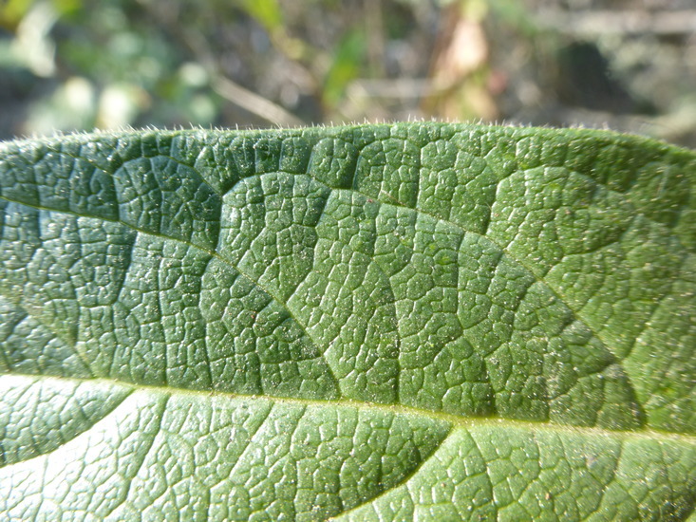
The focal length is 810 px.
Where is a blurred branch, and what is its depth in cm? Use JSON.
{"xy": [236, 88], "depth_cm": 33.9}
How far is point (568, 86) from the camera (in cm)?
36.2
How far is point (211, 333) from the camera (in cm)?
14.2
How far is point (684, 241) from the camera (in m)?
0.141
